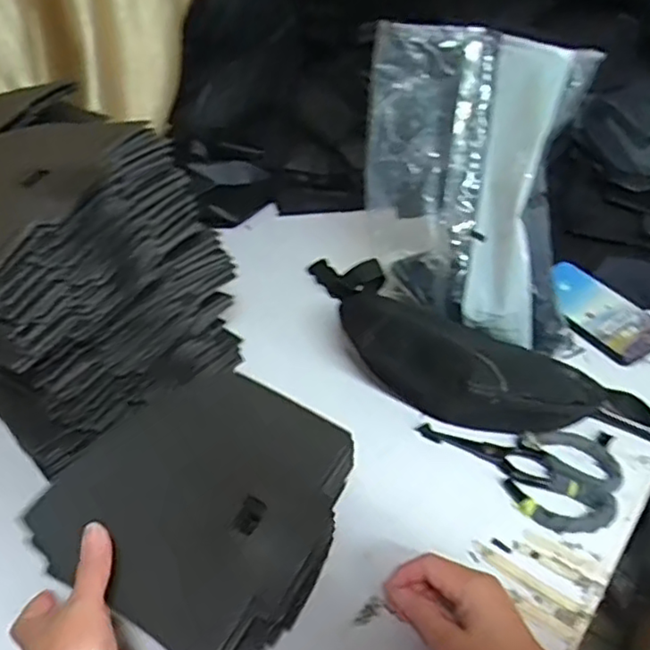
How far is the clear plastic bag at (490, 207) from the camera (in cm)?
68.4
